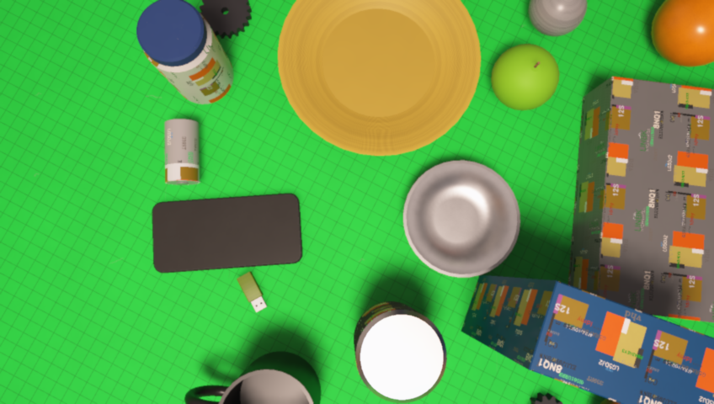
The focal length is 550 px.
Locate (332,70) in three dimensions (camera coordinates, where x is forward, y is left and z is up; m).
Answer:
(0.573, 0.026, 0.138)

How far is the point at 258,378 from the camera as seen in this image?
0.535m

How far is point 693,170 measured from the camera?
0.505 meters

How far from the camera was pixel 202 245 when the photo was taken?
545 mm

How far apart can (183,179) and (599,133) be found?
1.328 ft

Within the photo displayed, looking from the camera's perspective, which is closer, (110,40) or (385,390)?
(385,390)

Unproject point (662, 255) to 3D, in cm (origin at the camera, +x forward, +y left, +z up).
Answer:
(49.5, -27.7, -4.9)

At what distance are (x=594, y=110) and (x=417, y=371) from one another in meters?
0.314

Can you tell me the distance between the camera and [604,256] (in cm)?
49.4

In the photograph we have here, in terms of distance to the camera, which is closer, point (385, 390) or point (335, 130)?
point (385, 390)

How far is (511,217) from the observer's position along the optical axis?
54.1cm

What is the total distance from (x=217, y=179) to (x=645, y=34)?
1.583ft

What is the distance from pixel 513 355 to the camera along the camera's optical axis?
38.1 centimetres

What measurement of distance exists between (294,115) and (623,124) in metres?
0.321

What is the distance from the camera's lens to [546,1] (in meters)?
0.540

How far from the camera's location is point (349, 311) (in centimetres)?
54.9

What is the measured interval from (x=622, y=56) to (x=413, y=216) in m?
0.288

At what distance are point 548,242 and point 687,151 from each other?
0.152 metres

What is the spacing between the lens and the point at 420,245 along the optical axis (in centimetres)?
54.3

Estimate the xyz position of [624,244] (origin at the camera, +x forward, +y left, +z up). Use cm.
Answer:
(49.6, -24.3, -3.9)

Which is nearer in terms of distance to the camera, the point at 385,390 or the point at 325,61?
the point at 385,390
